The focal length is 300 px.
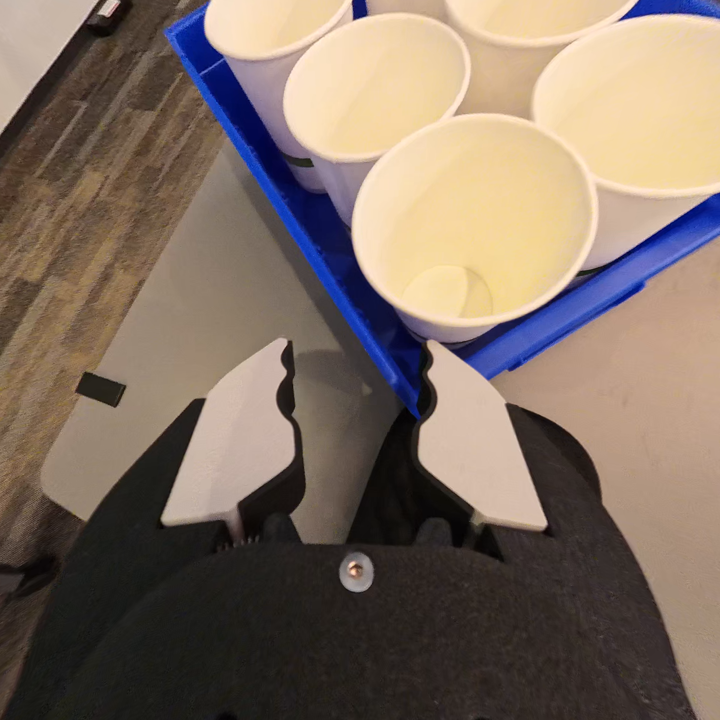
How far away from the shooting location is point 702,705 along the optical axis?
0.496 feet

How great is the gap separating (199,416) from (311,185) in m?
0.24

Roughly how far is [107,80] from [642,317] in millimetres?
2590

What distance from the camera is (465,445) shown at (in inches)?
3.06

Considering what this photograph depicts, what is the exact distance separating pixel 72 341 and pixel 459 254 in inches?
62.61

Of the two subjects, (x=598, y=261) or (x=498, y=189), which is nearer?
(x=498, y=189)

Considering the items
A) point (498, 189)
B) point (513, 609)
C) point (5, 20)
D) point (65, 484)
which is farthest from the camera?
point (5, 20)

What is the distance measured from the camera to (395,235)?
0.15m

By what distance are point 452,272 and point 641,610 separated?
17.2 cm

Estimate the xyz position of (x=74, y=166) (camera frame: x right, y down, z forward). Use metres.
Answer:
(-1.414, -0.956, 1.493)

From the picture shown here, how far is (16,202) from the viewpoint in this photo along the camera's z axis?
1496mm

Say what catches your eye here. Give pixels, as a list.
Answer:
- blue bin (350,296)

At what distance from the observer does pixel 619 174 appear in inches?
5.52

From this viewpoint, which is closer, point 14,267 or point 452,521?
point 452,521

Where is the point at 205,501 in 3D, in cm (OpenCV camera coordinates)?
(-3.2, 3.0, 6.3)

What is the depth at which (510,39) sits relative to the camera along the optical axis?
13.5 cm

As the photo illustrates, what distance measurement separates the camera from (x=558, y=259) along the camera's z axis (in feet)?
0.39

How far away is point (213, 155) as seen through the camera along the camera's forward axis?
1.35 m
